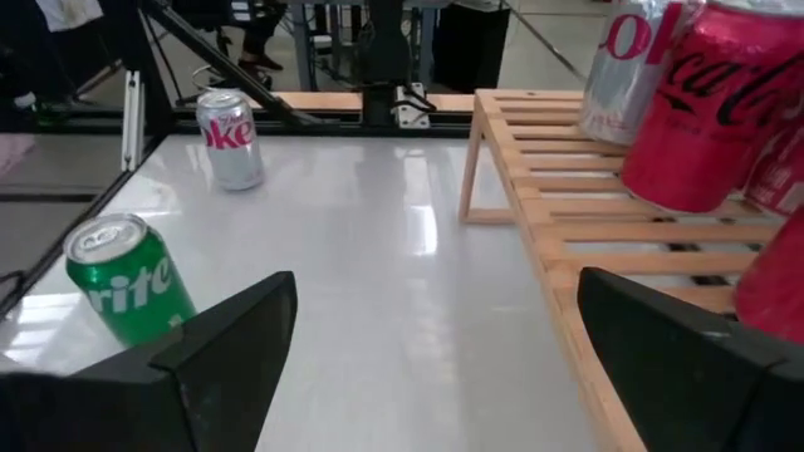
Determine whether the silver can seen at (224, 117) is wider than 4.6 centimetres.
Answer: yes
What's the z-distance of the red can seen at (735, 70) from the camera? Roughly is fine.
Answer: ~21 centimetres
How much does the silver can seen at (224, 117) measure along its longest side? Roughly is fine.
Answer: ~13 centimetres
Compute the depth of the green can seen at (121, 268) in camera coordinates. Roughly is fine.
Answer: ~30 centimetres
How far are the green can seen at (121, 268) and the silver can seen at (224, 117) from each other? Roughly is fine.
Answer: ~26 centimetres
